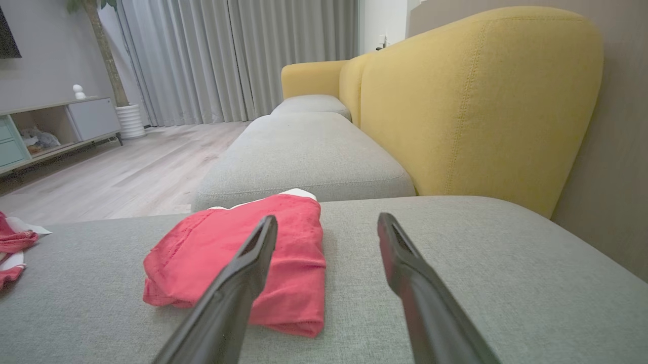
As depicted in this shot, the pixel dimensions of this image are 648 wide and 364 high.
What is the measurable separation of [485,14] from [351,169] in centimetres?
39.9

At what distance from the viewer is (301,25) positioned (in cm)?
302.6

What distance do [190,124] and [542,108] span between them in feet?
12.765

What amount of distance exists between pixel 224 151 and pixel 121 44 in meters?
2.309

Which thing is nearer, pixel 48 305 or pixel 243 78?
pixel 48 305

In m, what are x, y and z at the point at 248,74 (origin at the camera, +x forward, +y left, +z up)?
(3.245, 1.002, 1.686)

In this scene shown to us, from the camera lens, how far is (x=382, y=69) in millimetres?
981

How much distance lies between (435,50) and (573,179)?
1.385 ft

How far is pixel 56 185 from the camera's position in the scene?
1.630 metres

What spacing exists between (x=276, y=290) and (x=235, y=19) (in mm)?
3736

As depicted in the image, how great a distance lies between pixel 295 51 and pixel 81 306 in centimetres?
356.8

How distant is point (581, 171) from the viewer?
0.518 metres

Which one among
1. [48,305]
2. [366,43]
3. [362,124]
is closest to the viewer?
[48,305]

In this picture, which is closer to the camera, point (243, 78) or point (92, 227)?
point (92, 227)

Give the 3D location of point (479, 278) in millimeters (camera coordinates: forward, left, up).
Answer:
(246, -153, -76)

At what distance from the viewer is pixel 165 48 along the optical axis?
3.044 metres

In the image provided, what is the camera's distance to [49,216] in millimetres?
1232

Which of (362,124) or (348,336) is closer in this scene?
(348,336)

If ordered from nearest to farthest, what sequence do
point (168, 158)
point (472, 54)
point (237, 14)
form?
point (472, 54) → point (168, 158) → point (237, 14)

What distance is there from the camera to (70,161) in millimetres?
2142

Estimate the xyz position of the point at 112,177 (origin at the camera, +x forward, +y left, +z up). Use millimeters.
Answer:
(1700, 1477, 178)

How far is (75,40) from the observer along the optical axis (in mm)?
2325

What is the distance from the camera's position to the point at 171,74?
3184 mm
